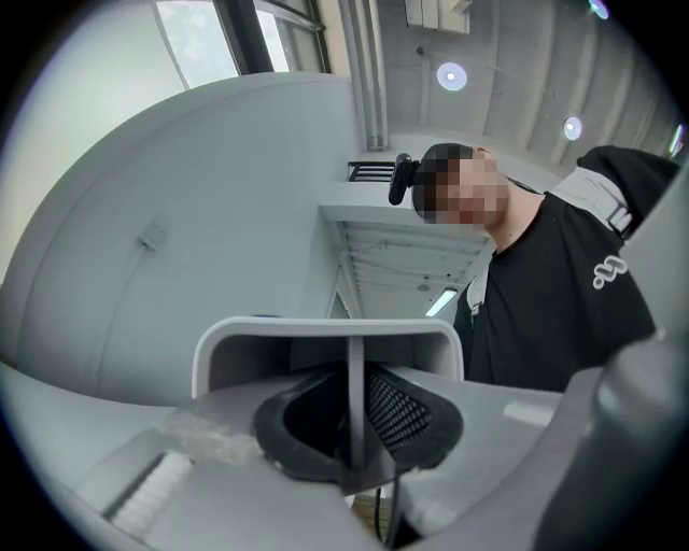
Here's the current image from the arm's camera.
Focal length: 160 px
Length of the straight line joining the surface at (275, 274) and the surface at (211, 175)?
66.9 centimetres
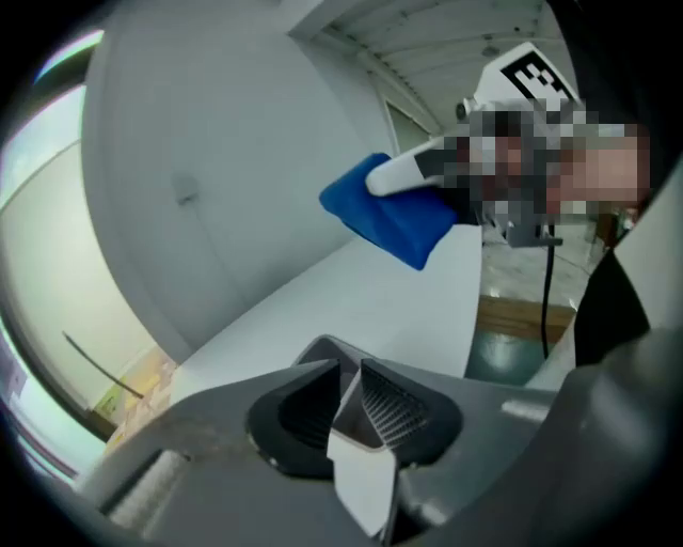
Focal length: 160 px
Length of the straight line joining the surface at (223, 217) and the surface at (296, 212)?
34.0 centimetres
